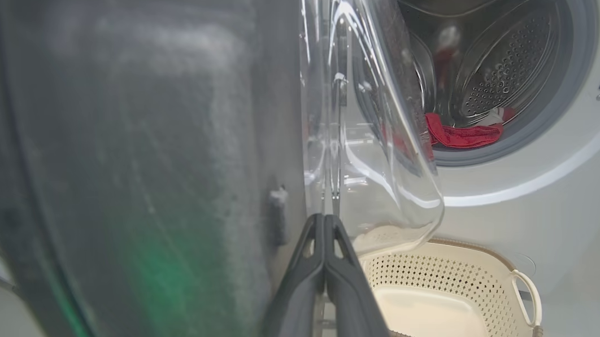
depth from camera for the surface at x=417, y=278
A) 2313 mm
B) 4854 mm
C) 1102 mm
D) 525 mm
D
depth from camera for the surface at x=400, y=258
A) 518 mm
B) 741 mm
A
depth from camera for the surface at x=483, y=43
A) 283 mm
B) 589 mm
B
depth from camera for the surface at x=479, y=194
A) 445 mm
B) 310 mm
A
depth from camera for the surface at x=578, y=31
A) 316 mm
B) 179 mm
A
